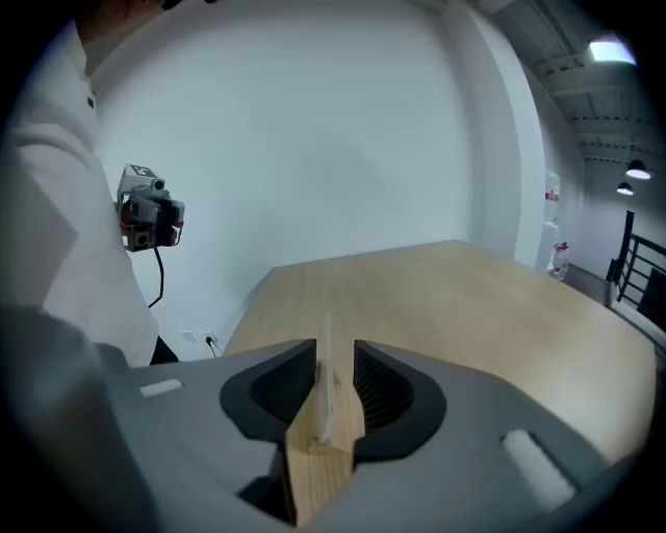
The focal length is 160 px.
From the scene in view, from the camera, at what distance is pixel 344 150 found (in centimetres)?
56.1

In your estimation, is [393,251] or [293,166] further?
[393,251]

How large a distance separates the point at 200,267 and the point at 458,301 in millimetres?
1008

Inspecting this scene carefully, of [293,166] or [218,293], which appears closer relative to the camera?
[293,166]

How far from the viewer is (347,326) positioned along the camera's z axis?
0.311m

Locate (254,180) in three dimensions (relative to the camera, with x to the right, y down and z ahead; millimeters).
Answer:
(-328, -346, 558)

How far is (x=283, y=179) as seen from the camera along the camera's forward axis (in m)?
0.572

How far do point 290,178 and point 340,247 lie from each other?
1.175 ft

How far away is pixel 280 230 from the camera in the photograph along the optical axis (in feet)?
2.095

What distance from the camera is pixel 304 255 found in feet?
2.253

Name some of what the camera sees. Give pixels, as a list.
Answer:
- white card [325,401]

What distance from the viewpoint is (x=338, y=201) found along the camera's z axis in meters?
0.628

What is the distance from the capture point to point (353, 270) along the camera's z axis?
1.817 ft

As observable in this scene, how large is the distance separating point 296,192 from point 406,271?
0.515 m

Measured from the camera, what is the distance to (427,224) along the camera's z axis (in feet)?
2.335

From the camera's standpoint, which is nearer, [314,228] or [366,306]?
[366,306]

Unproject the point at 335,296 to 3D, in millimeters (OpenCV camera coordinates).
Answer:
(3, 84, 419)

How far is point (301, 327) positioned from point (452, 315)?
0.326 metres
